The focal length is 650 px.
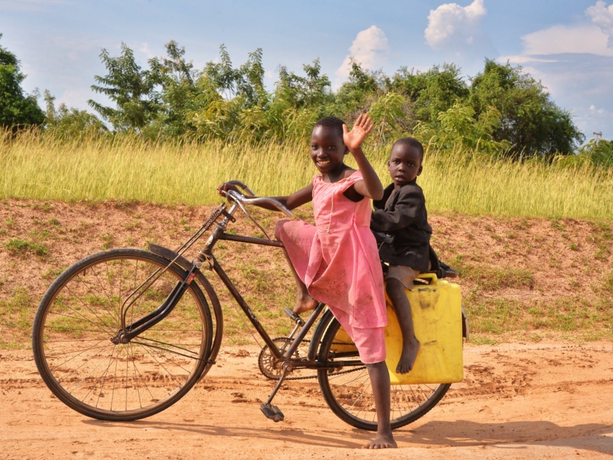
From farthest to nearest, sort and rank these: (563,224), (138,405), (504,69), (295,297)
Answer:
1. (504,69)
2. (563,224)
3. (295,297)
4. (138,405)

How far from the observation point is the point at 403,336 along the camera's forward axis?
3.70 metres

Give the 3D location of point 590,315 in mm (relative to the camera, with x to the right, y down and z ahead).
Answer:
(3391, 1017, 7837)

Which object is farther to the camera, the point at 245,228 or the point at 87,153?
the point at 87,153

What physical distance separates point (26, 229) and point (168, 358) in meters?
3.40

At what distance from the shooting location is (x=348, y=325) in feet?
12.1

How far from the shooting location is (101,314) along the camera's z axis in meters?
6.74

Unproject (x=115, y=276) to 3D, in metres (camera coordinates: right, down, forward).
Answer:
(-2.17, 0.53, 7.27)

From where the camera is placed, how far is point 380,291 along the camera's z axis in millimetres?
3592

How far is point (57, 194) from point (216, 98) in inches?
363

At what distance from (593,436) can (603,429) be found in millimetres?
279

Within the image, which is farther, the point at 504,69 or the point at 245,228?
the point at 504,69

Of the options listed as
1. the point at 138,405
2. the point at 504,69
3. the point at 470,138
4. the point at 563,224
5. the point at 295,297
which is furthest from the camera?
the point at 504,69

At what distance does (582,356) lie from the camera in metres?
6.07

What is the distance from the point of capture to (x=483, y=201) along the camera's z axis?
413 inches

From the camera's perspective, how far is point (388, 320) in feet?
12.4

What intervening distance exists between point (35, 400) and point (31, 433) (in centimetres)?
72

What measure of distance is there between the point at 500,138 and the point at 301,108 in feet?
38.2

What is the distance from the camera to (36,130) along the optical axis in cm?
1176

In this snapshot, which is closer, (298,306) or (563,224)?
(298,306)

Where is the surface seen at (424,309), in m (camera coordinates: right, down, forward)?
(0.69, 0.47, 3.79)

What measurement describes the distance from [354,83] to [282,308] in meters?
20.3

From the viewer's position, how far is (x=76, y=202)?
8451mm
